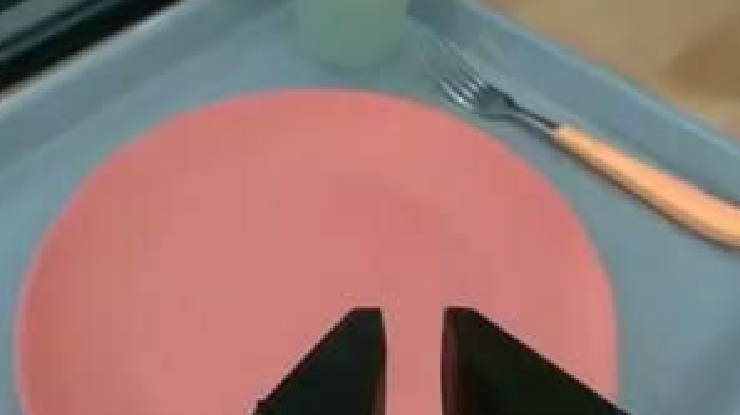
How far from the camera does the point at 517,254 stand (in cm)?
37.8

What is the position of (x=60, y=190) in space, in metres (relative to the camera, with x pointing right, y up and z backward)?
(-0.155, 0.009, -0.393)

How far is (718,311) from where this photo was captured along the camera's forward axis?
0.376 meters

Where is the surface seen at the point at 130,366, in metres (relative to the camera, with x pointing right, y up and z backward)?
(-0.101, -0.066, -0.331)

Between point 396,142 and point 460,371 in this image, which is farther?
point 396,142

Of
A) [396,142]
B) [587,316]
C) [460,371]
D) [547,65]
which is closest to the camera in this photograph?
[460,371]

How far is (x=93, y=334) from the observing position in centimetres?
33.4

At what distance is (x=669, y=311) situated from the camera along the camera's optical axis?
374 millimetres

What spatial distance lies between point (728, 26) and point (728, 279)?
8.09 inches

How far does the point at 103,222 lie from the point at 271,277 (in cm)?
8.2

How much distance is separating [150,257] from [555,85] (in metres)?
0.244

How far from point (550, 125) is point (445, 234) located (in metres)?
0.096

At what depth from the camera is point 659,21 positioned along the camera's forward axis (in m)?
0.518

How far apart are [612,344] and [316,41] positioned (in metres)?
0.228

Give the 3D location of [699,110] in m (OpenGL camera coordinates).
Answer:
(0.186, 0.055, -0.466)

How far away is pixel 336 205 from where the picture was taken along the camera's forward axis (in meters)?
0.397

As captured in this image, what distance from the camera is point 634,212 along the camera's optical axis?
41.1 cm

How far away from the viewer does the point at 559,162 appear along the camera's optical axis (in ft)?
1.410

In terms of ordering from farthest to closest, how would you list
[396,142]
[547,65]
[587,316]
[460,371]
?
[547,65], [396,142], [587,316], [460,371]

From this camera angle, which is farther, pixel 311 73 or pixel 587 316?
pixel 311 73

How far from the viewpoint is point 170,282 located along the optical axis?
360 millimetres

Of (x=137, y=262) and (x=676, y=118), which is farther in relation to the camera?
(x=676, y=118)

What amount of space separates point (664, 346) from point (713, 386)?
25 millimetres
